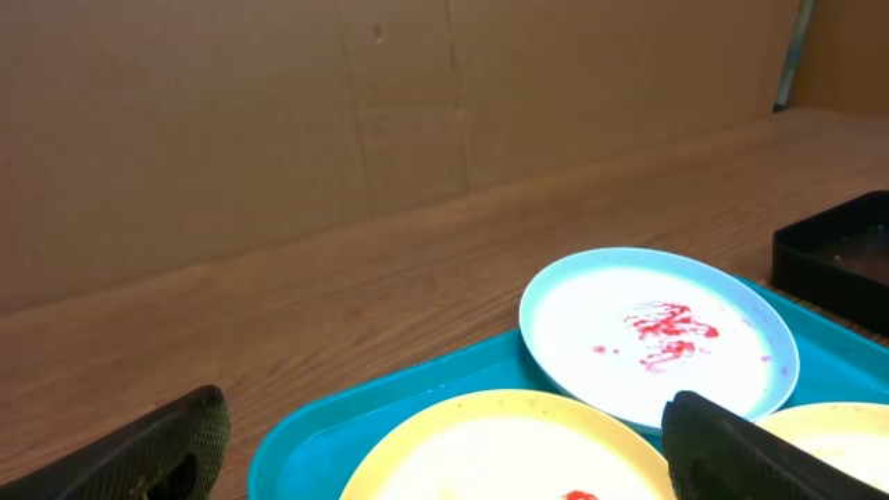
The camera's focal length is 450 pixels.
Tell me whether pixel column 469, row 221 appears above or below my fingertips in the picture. Above.
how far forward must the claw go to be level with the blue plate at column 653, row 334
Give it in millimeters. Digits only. 212
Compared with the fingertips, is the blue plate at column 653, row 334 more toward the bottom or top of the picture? Top.
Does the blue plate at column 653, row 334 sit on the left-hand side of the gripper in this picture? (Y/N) N.
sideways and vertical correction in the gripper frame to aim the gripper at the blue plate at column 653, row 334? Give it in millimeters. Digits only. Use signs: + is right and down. [160, 137]
